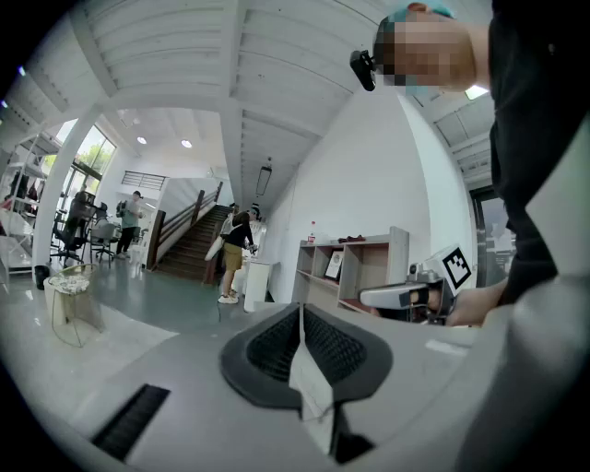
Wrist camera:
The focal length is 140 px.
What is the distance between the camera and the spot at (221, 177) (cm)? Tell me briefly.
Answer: In camera coordinates, the spot at (221, 177) has a depth of 674.1 cm.
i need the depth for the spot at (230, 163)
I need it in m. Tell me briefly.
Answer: From the viewpoint of this photo, the spot at (230, 163) is 2.412 m away.
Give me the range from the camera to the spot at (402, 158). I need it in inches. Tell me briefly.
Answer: The spot at (402, 158) has a depth from the camera of 22.3 in.
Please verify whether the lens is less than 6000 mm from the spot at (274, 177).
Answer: Yes.
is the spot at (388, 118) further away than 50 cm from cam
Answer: Yes.
